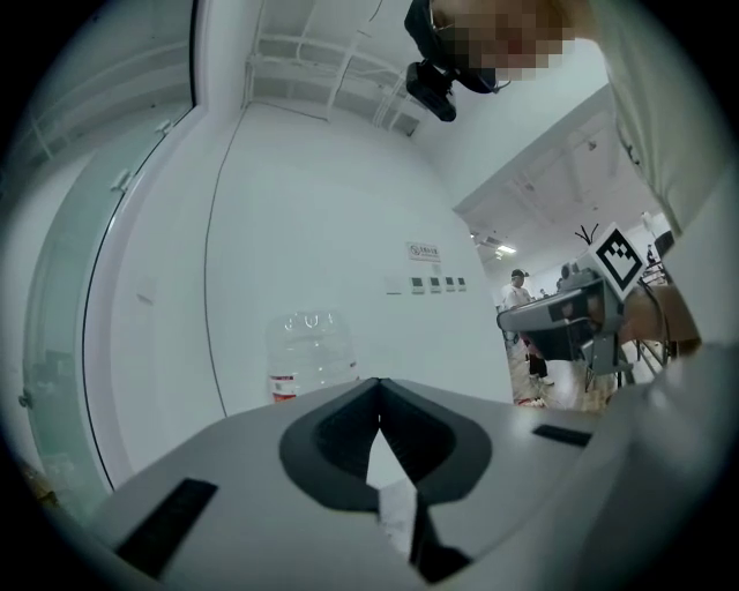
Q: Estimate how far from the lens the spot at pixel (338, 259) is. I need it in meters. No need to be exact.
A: About 0.78 m.
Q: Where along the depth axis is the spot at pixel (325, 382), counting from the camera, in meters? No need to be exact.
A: Somewhere near 0.39 m.
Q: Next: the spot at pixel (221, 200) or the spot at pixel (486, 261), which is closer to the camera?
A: The closer one is the spot at pixel (221, 200).
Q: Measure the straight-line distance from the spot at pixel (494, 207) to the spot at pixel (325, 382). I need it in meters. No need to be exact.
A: Best guess: 4.99 m.
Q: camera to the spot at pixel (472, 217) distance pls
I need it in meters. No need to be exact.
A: The depth is 3.88 m.
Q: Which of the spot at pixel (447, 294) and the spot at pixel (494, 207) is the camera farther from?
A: The spot at pixel (494, 207), it's more distant.
